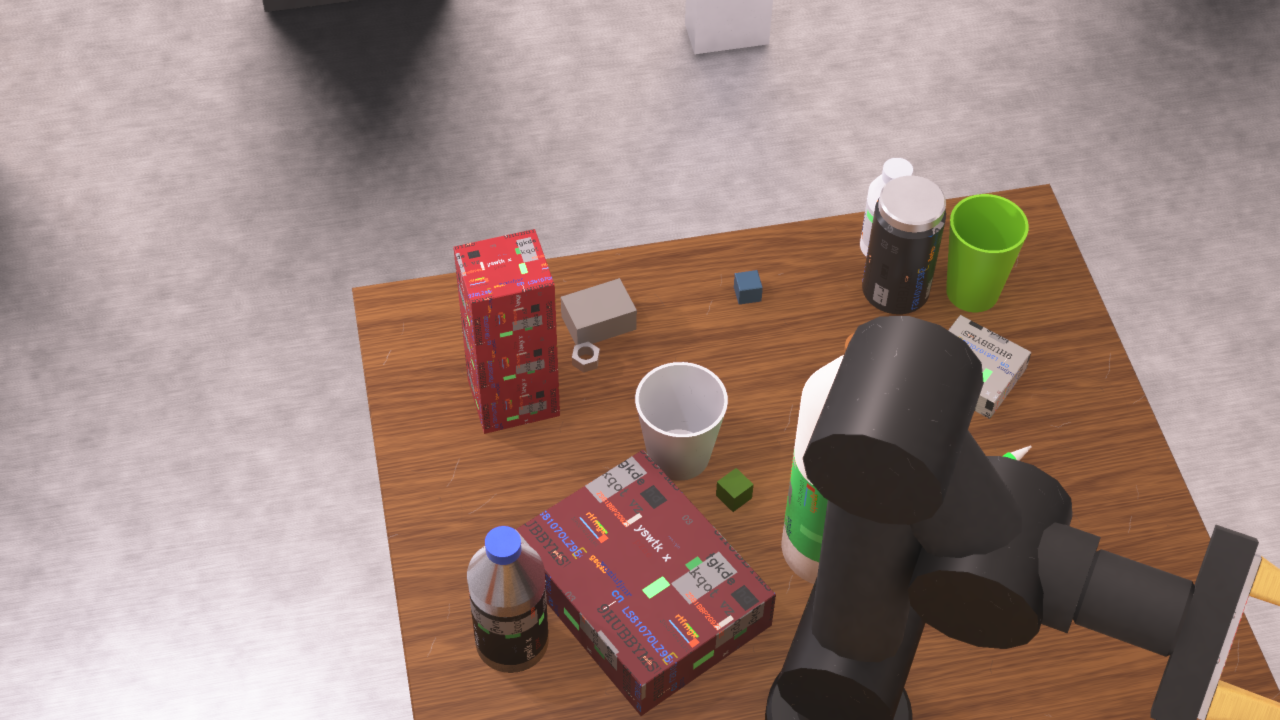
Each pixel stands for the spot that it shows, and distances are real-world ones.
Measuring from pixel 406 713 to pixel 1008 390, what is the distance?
3.666ft

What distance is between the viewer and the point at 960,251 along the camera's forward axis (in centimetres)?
183.7

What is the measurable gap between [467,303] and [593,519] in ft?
0.748

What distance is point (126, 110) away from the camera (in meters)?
3.277

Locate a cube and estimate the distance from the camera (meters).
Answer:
[734,490], 1.746 meters

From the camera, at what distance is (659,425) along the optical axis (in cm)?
179.8

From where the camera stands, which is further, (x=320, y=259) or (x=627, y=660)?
(x=320, y=259)

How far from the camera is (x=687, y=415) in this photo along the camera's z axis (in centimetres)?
179.6

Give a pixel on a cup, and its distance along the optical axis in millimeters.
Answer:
[983,231], 1894 millimeters

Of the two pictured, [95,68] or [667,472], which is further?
[95,68]

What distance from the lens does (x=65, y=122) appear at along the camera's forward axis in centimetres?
325.8

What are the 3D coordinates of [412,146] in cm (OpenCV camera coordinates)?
(-39.8, -37.4, 323.2)

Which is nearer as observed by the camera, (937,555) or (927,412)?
(927,412)

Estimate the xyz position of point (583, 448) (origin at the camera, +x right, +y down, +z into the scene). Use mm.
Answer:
(-55, 86, 1802)

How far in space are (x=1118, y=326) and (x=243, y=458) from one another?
4.640 ft

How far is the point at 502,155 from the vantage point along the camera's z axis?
3.221 meters

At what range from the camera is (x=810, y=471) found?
124.1 centimetres

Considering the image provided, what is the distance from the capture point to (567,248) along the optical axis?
10.155ft

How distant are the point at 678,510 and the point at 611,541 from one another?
2.74 inches
